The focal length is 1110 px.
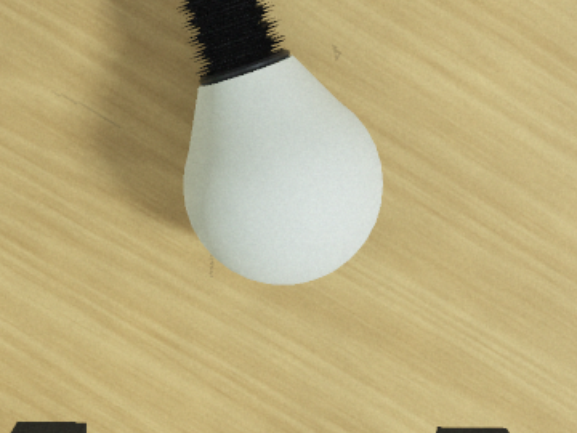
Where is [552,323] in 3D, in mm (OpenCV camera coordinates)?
(79, 32, 334)

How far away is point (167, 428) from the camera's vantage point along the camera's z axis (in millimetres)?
342

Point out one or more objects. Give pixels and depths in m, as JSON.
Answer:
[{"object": "bulb", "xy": [270, 145], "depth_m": 0.274}]

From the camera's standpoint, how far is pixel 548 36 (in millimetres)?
317

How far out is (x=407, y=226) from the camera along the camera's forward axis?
0.328 metres

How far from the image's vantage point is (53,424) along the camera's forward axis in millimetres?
162

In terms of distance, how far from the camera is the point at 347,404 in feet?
1.116

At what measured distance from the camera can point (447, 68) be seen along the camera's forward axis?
319 millimetres

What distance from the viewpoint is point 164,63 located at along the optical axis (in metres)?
0.319

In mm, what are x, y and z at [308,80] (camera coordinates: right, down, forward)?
(5, -34, 286)

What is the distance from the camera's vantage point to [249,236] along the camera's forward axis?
0.911 feet
